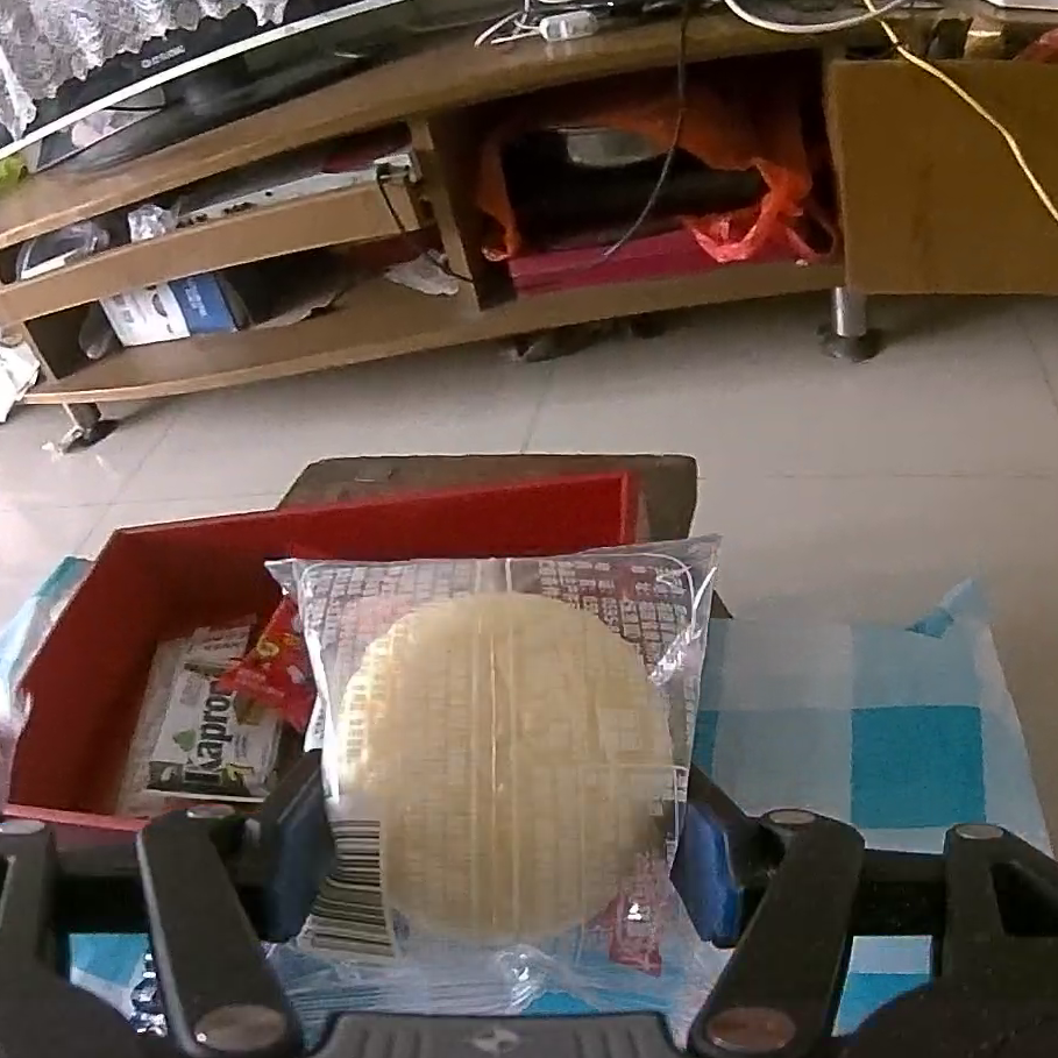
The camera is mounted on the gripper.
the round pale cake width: 0.046 m
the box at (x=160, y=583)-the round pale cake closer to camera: the round pale cake
